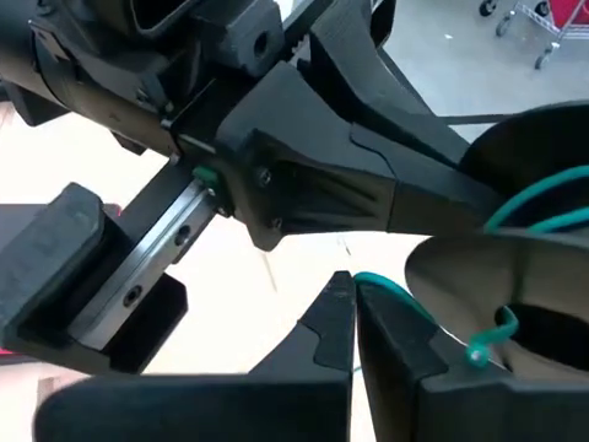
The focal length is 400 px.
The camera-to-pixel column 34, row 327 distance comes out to 3.4 inches.
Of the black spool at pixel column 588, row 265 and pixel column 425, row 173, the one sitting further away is pixel column 425, row 173.
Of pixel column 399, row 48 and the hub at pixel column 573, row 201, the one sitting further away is pixel column 399, row 48.
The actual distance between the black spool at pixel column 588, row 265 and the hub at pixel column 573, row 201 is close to 0.9 inches.
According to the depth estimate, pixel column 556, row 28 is 92.1 inches from the camera.
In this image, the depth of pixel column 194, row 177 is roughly 4.4 inches.
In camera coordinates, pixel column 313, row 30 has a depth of 4.1 inches.
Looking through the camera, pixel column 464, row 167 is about 3.9 inches away.
